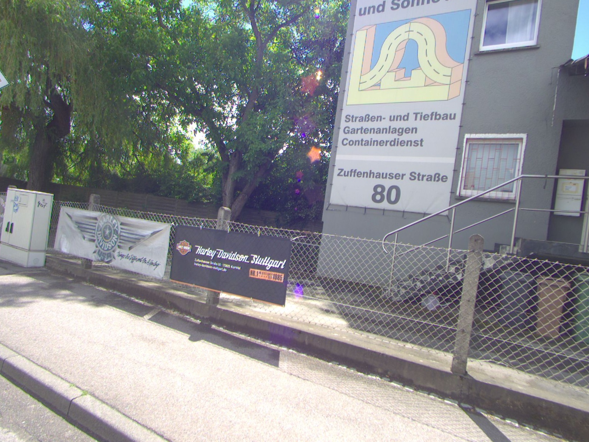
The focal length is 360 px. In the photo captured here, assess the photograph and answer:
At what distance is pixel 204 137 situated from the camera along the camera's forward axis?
16.5 meters

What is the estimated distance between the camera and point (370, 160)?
9.41m

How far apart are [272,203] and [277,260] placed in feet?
52.8

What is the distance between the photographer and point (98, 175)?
805 inches

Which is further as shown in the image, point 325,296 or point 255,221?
point 255,221

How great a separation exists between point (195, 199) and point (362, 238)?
35.4 ft

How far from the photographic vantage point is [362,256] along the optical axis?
9309mm

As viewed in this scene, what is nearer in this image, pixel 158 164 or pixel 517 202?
pixel 517 202

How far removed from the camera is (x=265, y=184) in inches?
755

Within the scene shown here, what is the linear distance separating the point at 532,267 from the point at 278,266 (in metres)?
5.97

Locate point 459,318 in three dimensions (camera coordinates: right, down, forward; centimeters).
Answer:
(292, 167, 640)

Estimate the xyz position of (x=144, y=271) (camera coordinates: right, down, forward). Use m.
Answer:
(-2.30, 0.74, 5.53)

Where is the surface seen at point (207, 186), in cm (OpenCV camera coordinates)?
(-484, -180, 2019)

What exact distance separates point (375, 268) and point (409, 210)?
162 cm

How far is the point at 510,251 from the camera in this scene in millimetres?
6258

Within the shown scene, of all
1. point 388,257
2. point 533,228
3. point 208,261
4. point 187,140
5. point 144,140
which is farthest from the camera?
point 187,140

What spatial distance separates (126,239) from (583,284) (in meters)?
7.29

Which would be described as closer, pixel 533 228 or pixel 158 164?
pixel 533 228

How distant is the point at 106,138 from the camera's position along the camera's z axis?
664 inches

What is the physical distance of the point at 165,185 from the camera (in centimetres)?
1874

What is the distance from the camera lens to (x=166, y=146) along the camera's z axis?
22.0 metres

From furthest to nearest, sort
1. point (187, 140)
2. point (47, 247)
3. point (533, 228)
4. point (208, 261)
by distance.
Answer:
point (187, 140)
point (533, 228)
point (47, 247)
point (208, 261)

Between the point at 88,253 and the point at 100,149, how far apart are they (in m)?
13.7
